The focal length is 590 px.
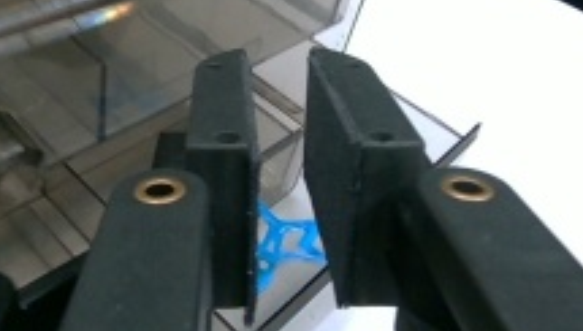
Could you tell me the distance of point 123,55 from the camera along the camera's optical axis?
98mm

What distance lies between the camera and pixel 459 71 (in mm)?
295

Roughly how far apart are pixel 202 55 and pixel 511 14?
0.942 ft

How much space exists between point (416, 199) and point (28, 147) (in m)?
0.055

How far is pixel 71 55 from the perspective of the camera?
0.088m

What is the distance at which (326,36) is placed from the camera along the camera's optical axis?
156 millimetres

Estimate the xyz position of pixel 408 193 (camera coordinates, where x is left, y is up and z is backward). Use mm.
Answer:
(-15, -4, -79)

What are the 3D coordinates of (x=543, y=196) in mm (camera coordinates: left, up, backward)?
(-98, -12, -242)

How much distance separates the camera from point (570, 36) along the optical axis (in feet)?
1.125

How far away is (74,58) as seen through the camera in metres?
0.089

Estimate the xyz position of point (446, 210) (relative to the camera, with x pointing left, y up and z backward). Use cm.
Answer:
(-1.8, -0.5, -7.1)

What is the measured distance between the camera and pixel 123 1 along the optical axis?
8.9 centimetres

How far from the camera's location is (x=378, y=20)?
314mm

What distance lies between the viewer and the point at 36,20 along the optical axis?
0.078 metres

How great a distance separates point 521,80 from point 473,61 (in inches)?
0.98

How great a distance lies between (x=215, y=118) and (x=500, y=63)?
258 millimetres
